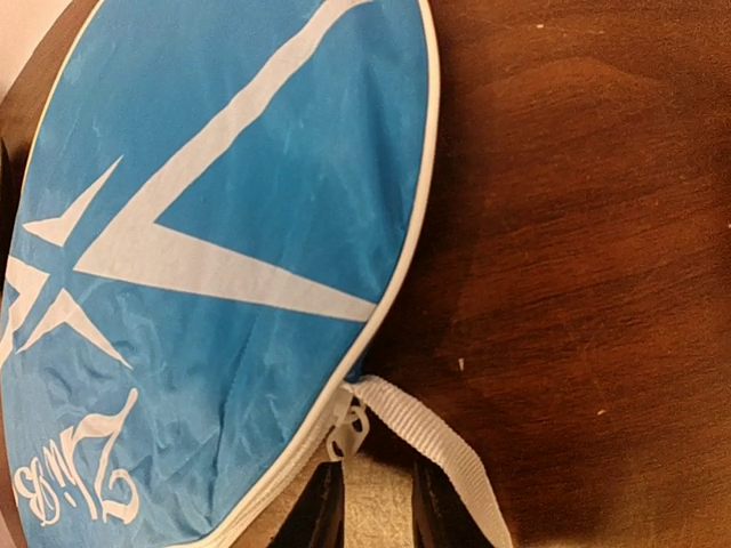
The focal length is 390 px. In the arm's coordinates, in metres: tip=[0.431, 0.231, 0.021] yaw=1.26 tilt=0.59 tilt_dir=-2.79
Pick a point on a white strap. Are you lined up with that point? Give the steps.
White strap: pixel (412, 421)
Where the gripper would land: (386, 468)
Error right in the picture ≈ 0.009 m
Error up in the picture ≈ 0.018 m
Picture right, in the arm's axes = (cos(yaw), sin(yaw)) = (cos(1.26), sin(1.26)) = (0.306, 0.952)
Picture up, in the arm's axes = (-sin(yaw), cos(yaw)) = (-0.952, 0.306)
Move = error right · picture right + error up · picture up = 0.009 · (0.306, 0.952) + 0.018 · (-0.952, 0.306) = (-0.014, 0.014) m
Target = tip + move = (0.431, 0.231) + (-0.014, 0.014) = (0.417, 0.245) m
Distance to move = √((-0.014)² + 0.014²) = 0.01980 m
Lined up (within 0.02 m)? 0.01980 < 0.02, so yes
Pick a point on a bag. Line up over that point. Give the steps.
Bag: pixel (230, 174)
Where the gripper would land: (386, 468)
Error right in the picture ≈ -0.049 m
Error up in the picture ≈ 0.087 m
Picture right, in the arm's axes = (cos(yaw), sin(yaw)) = (cos(1.26), sin(1.26)) = (0.306, 0.952)
Picture up, in the arm's axes = (-sin(yaw), cos(yaw)) = (-0.952, 0.306)
Move = error right · picture right + error up · picture up = -0.049 · (0.306, 0.952) + 0.087 · (-0.952, 0.306) = (-0.098, -0.020) m
Target = tip + move = (0.431, 0.231) + (-0.098, -0.020) = (0.333, 0.211) m
Distance to move = √((-0.098)² + (-0.020)²) = 0.100 m
Lined up to begin with (within 0.02 m)? 0.100 ≥ 0.02, so no
